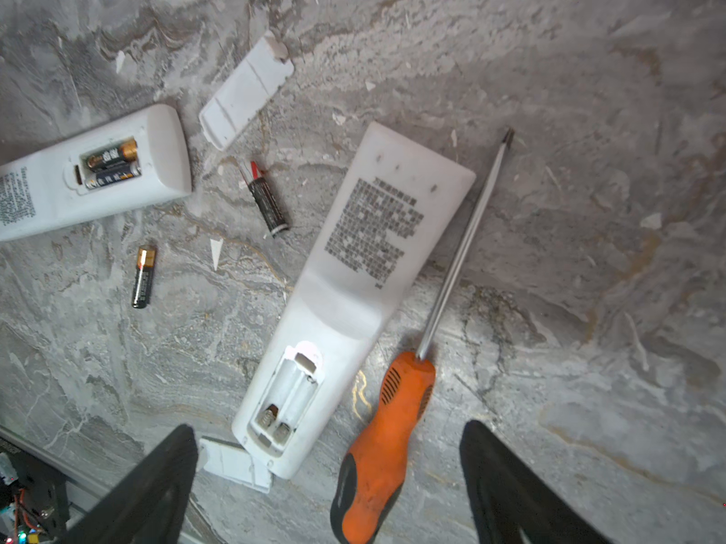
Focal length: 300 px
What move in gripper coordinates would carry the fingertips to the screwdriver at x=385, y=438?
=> right 29 mm, down 45 mm, forward 32 mm
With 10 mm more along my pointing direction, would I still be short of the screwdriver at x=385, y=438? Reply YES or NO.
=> YES
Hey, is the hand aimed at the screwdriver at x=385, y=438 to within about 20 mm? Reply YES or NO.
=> NO
